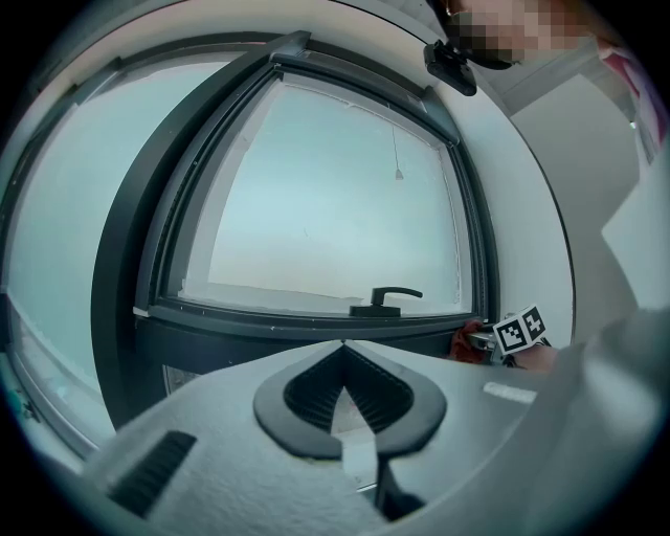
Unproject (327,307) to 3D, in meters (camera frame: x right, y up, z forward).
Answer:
(-0.022, -0.080, 0.309)

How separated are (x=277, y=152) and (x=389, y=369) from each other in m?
0.45

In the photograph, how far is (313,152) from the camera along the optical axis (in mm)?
355

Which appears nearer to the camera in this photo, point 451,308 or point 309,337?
point 309,337

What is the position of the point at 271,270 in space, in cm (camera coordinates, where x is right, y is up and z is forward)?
(-12.6, -0.7, 28.6)

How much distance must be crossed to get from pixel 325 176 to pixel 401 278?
319mm

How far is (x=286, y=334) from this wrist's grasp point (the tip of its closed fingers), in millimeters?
131

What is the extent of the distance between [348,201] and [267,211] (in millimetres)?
187

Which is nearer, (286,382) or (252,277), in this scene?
(286,382)

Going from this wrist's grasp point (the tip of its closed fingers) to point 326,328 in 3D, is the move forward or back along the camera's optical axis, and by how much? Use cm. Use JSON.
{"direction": "forward", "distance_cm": 13.2}

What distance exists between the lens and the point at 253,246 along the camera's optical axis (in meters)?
0.28

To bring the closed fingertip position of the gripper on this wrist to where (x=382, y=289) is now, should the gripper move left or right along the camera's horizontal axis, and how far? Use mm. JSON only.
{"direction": "right", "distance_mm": 86}

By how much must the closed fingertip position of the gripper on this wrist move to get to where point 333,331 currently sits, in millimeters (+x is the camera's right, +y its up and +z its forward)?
(-15, -47, 126)

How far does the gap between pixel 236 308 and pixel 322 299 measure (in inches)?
6.24

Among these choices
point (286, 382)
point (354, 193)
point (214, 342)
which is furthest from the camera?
point (354, 193)

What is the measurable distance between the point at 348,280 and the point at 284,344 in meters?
0.18

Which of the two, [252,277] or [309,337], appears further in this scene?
[252,277]

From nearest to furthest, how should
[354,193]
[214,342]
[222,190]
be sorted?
[214,342] < [222,190] < [354,193]

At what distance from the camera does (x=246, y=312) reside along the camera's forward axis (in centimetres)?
21.9

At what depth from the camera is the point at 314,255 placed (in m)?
0.32

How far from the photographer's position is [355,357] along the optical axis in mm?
92

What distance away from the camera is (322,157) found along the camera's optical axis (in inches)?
14.23

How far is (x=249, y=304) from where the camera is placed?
0.868 ft

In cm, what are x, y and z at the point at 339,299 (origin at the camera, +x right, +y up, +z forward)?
(0.3, -6.8, 32.0)

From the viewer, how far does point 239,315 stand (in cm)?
20.4

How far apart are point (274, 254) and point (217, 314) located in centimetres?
14.7

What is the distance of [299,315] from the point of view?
254 millimetres
